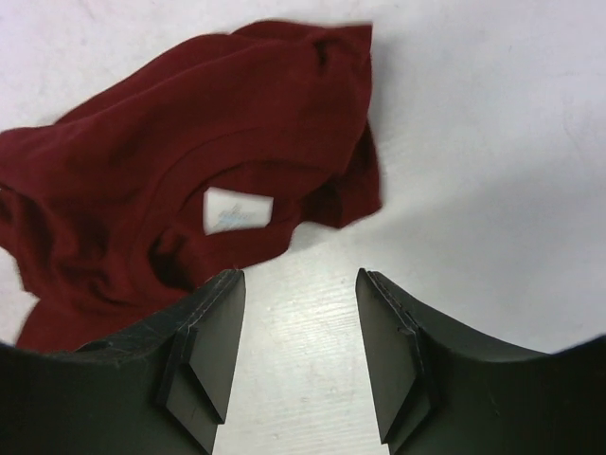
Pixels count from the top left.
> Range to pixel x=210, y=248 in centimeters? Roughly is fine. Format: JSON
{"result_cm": 23}
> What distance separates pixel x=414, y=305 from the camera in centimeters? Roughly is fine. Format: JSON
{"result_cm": 10}
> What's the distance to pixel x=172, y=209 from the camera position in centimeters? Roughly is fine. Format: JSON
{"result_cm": 23}
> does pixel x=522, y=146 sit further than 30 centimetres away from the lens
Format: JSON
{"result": false}
